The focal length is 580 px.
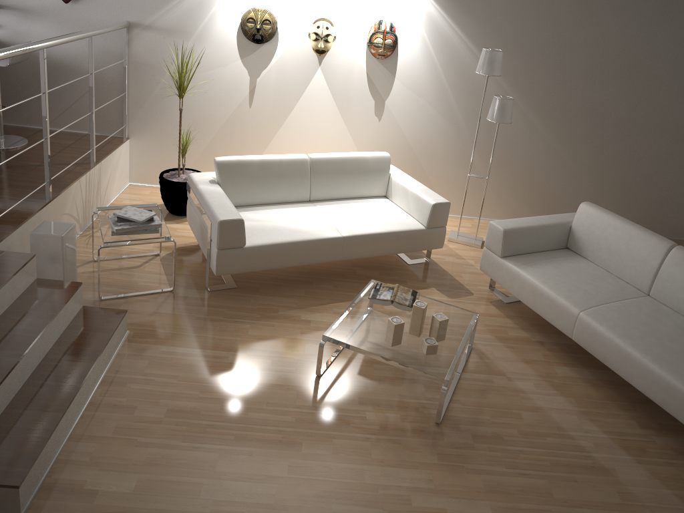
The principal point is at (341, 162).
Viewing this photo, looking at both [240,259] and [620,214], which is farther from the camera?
[620,214]

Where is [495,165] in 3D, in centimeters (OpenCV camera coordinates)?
(144, 2, 551)

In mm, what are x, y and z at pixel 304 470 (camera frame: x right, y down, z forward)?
(-167, 1358, 2582)

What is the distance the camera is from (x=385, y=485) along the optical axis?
2.56 m

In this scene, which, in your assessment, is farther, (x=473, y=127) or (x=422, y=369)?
(x=473, y=127)

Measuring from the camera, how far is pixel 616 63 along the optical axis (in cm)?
523

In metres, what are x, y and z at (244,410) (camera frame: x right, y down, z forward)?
(-0.48, 1.22, 2.89)

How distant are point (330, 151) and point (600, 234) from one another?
2432mm

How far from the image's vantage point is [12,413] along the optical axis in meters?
2.51

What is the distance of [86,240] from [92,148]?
28.6 inches

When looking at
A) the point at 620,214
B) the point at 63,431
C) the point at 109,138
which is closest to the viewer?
the point at 63,431

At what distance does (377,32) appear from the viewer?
16.6 feet

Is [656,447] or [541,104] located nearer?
[656,447]

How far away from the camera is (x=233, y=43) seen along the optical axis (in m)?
5.14

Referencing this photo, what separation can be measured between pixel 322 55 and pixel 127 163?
6.78ft

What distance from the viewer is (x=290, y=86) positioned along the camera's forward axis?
207 inches

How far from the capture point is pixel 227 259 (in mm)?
3702

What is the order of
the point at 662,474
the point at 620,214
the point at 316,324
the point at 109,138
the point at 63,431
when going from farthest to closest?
1. the point at 620,214
2. the point at 109,138
3. the point at 316,324
4. the point at 662,474
5. the point at 63,431

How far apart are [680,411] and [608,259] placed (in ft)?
4.00

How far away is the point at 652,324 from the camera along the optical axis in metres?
3.33

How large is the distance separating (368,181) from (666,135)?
9.57ft

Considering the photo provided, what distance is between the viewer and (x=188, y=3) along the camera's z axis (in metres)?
5.03

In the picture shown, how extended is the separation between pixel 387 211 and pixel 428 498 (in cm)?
227
